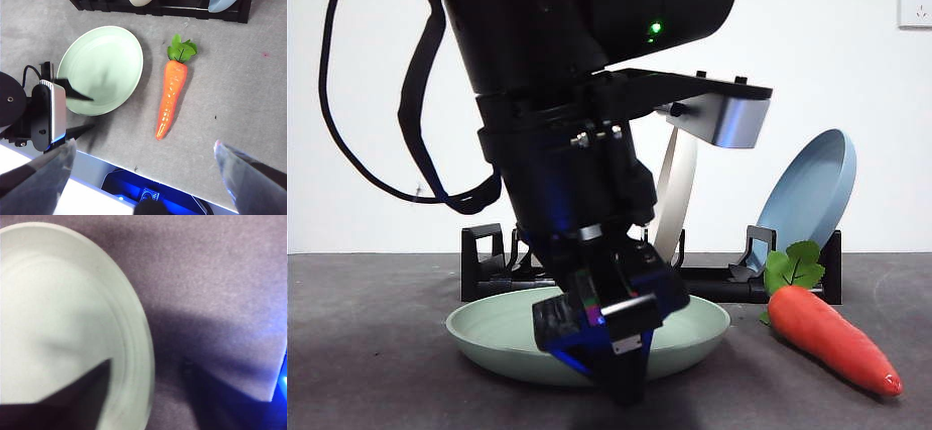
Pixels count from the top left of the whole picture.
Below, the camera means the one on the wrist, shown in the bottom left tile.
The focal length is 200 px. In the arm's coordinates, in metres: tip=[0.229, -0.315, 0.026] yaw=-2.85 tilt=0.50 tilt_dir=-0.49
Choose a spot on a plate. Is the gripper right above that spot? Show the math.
Plate: at (58, 314)
Going straight down, the gripper lands at: (148, 363)
Gap right in the image ≈ -0.072 m
Gap up in the image ≈ 0.034 m
Image right, in the arm's axes = (cos(yaw), sin(yaw)) = (cos(-2.85), sin(-2.85)) = (-0.958, -0.287)
Image up, in the arm's axes = (-sin(yaw), cos(yaw)) = (0.287, -0.958)
Move = gap right * image right + gap up * image up = -0.072 * (-0.958, -0.287) + 0.034 * (0.287, -0.958) = (0.079, -0.012) m
Target = tip + move = (0.229, -0.315) + (0.079, -0.012) = (0.308, -0.327) m
Length of the move = sqrt(0.079^2 + (-0.012)^2) = 0.080 m
Lined up (within 0.02 m)? 0.080 >= 0.02, so no
